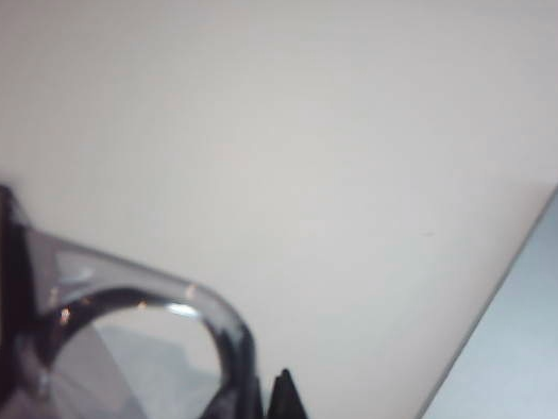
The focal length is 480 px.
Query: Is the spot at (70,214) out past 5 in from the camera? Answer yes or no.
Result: yes
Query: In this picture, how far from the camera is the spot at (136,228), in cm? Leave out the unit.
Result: 23.2
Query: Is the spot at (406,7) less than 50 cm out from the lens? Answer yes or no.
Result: yes
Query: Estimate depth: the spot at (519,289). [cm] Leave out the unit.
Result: 14.3
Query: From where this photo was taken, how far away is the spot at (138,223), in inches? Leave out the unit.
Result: 9.2
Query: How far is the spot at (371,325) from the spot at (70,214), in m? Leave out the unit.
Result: 0.162
